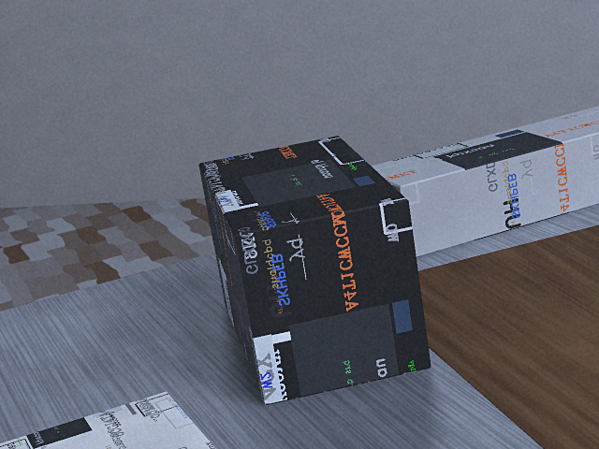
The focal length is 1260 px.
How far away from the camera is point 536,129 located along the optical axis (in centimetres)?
67.3

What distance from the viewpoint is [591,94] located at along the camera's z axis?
9.777 ft

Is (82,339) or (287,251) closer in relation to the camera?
(287,251)

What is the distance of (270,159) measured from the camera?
0.567 meters

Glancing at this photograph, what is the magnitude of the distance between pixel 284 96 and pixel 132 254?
22.89 inches

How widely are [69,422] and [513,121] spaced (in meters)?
2.657

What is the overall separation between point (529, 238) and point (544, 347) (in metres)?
0.133

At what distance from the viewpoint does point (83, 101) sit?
3.458 meters

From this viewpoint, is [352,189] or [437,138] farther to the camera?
[437,138]

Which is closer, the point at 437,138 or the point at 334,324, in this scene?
the point at 334,324

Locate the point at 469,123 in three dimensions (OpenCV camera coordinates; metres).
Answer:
(0.419, -0.250, 3.106)

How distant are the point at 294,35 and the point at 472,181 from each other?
102.41 inches

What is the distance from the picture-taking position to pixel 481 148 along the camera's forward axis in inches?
25.76

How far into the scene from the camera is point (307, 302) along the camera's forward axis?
48.0 centimetres

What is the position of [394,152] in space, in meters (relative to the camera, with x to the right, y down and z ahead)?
(0.241, -0.184, 3.199)

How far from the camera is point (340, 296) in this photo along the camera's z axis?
0.482 metres

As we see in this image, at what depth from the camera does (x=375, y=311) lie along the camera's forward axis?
487 mm
